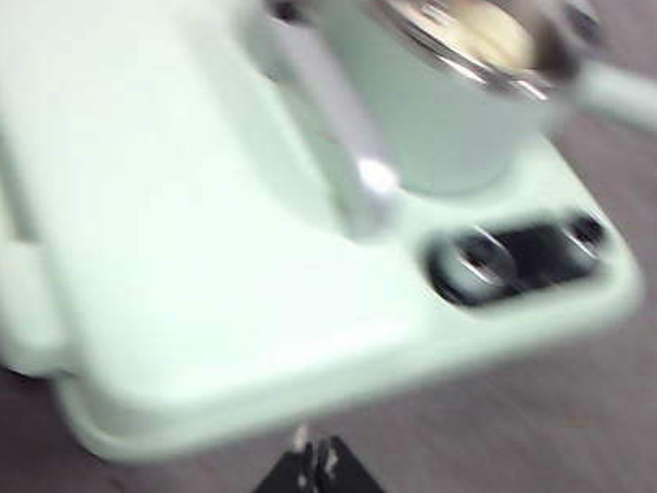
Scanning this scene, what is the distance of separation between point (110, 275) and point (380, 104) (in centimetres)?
17.8

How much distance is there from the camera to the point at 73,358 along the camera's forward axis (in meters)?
0.284

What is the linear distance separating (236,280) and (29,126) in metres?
0.116

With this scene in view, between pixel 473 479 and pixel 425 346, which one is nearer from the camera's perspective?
pixel 425 346

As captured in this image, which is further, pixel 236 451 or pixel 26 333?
pixel 236 451

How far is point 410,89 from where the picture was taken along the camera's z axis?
1.259ft

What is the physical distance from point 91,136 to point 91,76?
39 millimetres

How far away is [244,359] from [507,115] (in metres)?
0.197

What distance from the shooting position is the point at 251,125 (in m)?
0.370

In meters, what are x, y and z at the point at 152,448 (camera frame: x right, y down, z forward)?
(-0.070, 0.080, 0.287)

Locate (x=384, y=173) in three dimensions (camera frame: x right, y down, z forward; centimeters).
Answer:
(2.5, -3.3, 33.1)

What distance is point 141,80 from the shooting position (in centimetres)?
36.6

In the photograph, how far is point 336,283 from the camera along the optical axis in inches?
12.84

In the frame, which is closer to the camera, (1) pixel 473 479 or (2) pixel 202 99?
(2) pixel 202 99

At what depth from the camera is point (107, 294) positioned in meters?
0.290

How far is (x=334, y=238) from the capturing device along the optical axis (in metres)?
0.341

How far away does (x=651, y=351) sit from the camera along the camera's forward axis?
502 mm
